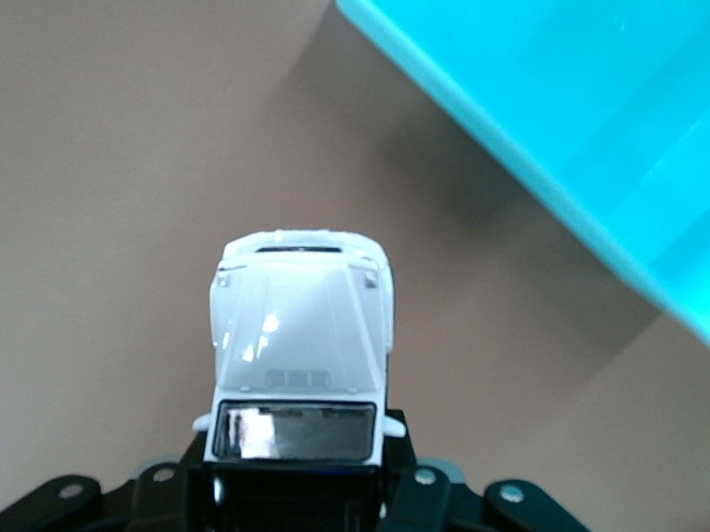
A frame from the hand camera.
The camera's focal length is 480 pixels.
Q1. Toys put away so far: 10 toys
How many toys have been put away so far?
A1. So far, 10 toys have been put away.

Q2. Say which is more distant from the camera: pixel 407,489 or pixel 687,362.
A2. pixel 687,362

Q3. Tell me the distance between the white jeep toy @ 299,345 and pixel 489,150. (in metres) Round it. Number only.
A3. 0.25

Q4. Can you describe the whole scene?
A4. A white toy car with a dark windshield is at a black gripper along the bottom of the view. A bright blue object fills the upper right corner and casts a shadow on the plain beige-grey surface.

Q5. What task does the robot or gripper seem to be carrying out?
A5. It seems to be moving a toy vehicle, perhaps to put it in a container.

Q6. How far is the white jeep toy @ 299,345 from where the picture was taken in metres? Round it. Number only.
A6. 0.12

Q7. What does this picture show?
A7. It shows a white toy car at a black gripper, with part of a bright blue object in the upper right corner.

